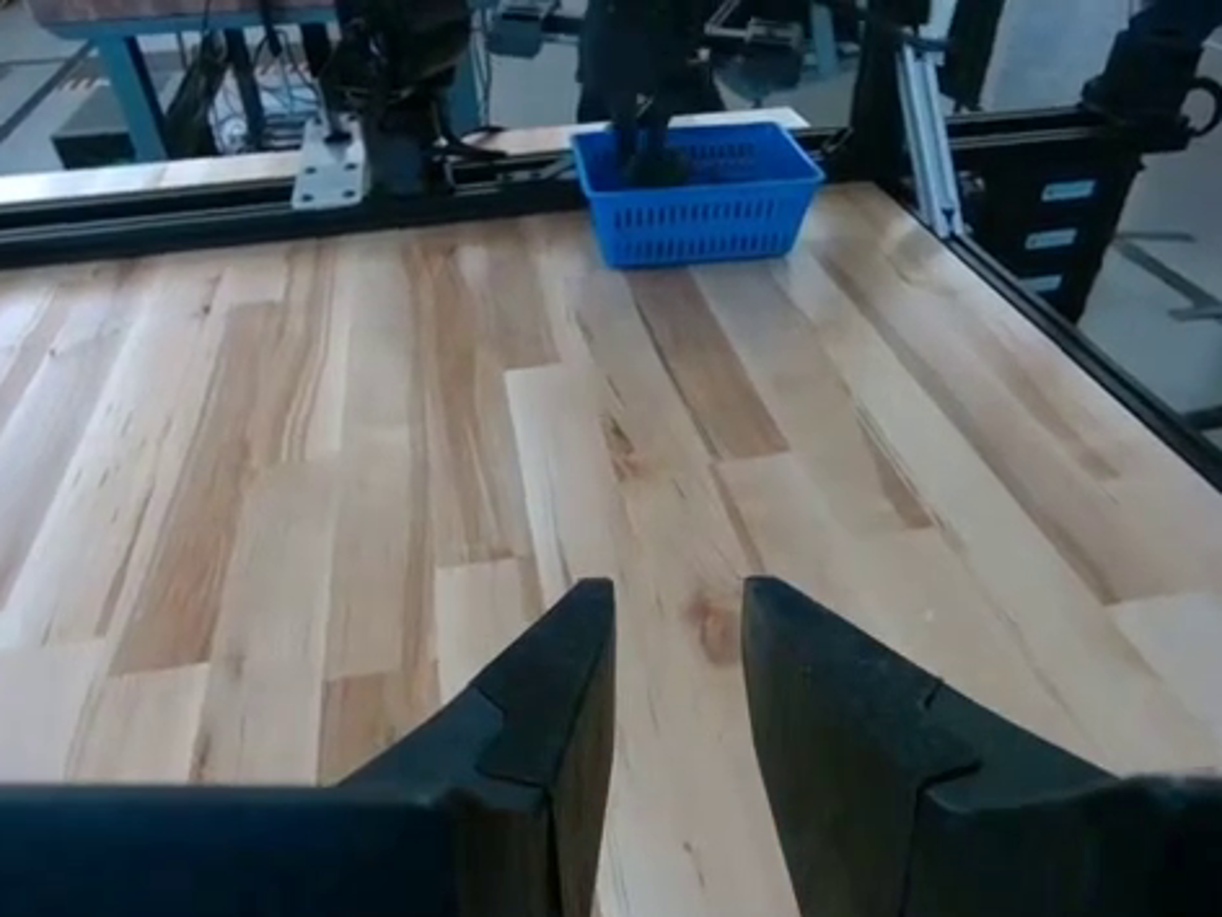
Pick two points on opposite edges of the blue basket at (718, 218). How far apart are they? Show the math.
Real size ≈ 14.4 cm
Edge pixels: (589, 200), (819, 186)
Size in the image = √((819 - 589)² + (200 - 186)²) = 230 px
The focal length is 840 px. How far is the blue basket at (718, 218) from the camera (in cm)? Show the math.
Depth = focal length × real size / size in the image = 840 × 14.4 / 230 = 52.6 cm
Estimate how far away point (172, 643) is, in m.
0.331
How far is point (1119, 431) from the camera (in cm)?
41.7
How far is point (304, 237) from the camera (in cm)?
60.3
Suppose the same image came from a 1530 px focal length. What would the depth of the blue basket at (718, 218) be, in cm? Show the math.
Depth = focal length × real size / size in the image = 1530 × 14.4 / 230 = 95.8 cm
